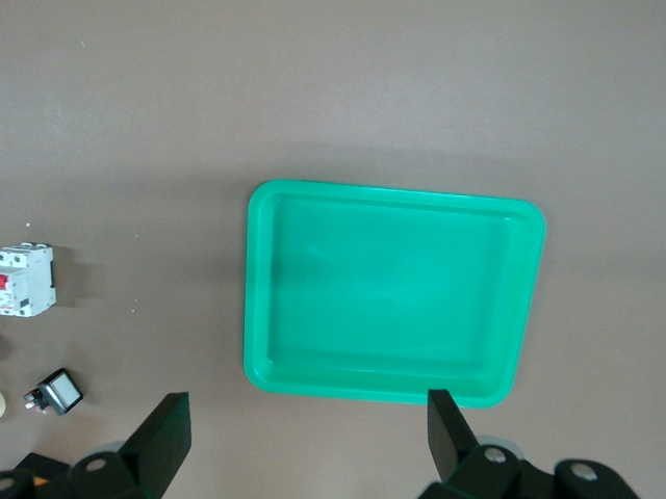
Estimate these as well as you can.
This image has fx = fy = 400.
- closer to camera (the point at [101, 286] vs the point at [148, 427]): the point at [148, 427]
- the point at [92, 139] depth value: 452mm
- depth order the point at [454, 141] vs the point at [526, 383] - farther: the point at [526, 383]
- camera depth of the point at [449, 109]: 439mm
